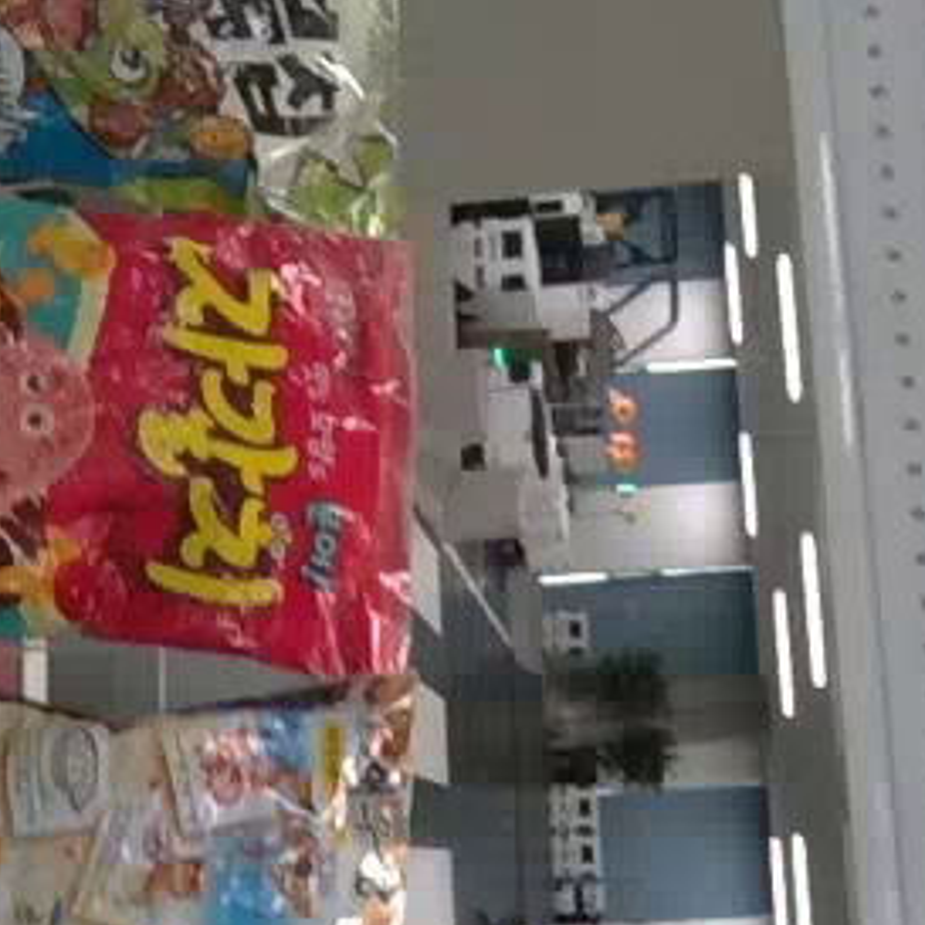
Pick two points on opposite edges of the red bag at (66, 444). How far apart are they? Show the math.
Real span ≈ 13.8 cm
Edges: (65, 632), (69, 212)
Span in pixels = √((69 − 65)² + (632 − 212)²) = 420 px
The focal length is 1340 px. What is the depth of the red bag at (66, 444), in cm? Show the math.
Depth = focal length × real span ÷ span in pixels = 1340 × 13.8 ÷ 420 = 44.0 cm
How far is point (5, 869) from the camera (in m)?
0.398
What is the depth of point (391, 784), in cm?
44.6
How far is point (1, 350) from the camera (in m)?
0.428
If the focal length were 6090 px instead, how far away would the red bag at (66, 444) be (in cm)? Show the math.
Depth = focal length × real span ÷ span in pixels = 6090 × 13.8 ÷ 420 = 200.1 cm
